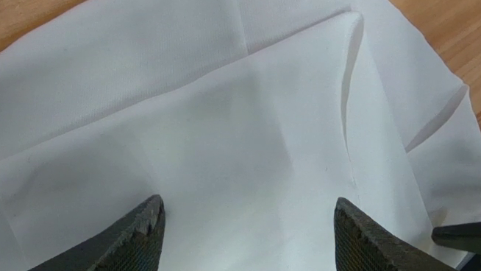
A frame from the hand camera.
From the tips of the fingers, how far is it to the white cloth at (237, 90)?
Answer: 4.1 cm
